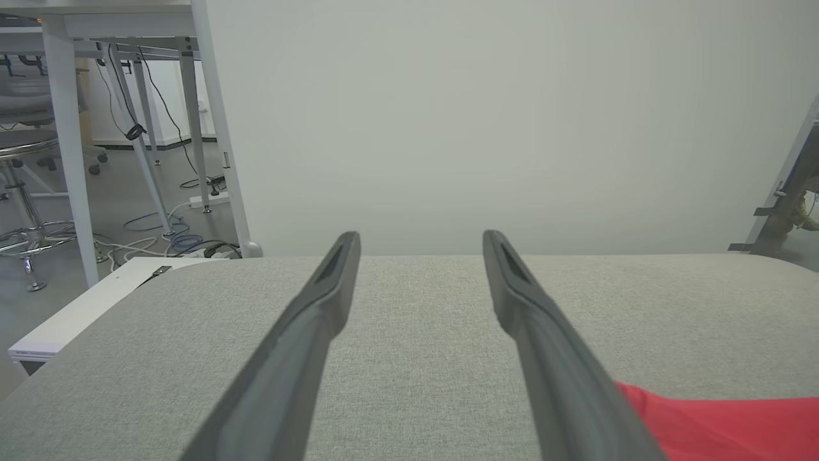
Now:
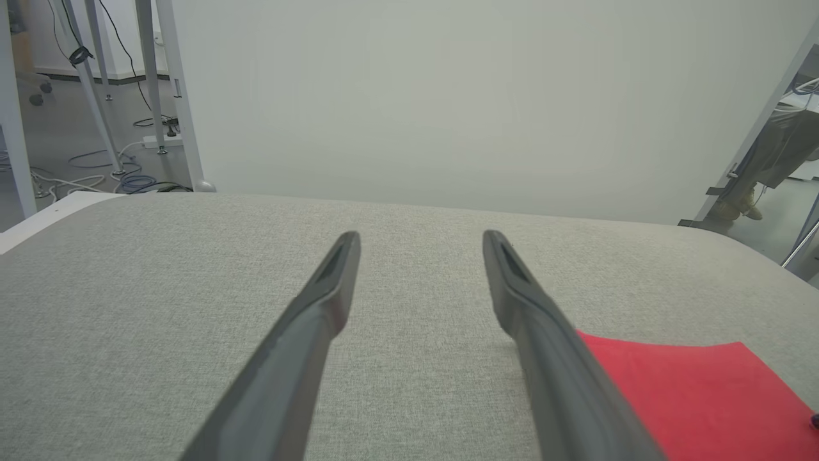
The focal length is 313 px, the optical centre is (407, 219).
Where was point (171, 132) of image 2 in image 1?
[215, 191]
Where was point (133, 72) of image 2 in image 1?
[179, 137]
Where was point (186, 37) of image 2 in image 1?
[233, 115]
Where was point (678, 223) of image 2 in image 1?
[728, 247]
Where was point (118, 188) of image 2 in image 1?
[168, 249]
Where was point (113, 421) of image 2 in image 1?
out of view
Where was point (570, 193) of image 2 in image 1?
[609, 227]
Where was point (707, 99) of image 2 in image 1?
[742, 121]
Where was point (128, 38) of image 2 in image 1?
[174, 108]
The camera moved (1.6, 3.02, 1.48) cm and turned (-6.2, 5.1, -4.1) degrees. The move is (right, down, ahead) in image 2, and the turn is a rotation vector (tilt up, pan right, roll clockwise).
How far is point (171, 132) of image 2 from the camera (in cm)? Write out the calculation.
In image 1: (215, 191)
Lens distortion: small
Corrected for the turn = (215, 191) rotated by (6.2, -5.1, 4.1) degrees = (174, 138)
Shift in y = 138 - 132 = 6 px, too small to triangulate
Depth by eye: about 144.3 cm
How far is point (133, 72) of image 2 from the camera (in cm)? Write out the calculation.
In image 1: (179, 137)
Lens distortion: too large to triangulate
Depth by eye: about 227.2 cm
